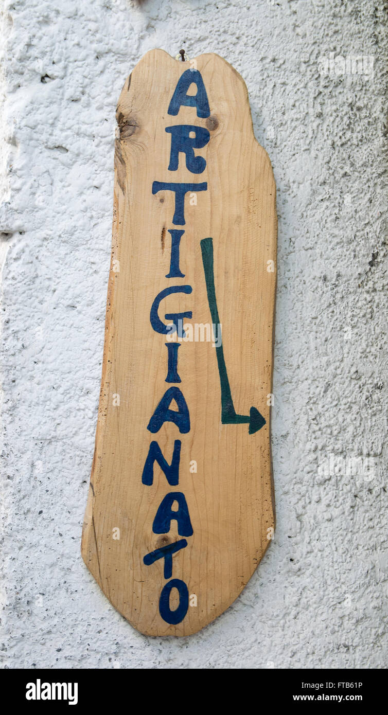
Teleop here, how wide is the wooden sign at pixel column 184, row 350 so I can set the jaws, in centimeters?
approximately 14.5 centimeters

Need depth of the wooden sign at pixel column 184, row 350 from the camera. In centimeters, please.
approximately 59.1 centimeters

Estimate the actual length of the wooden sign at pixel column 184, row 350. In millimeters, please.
approximately 510 millimeters

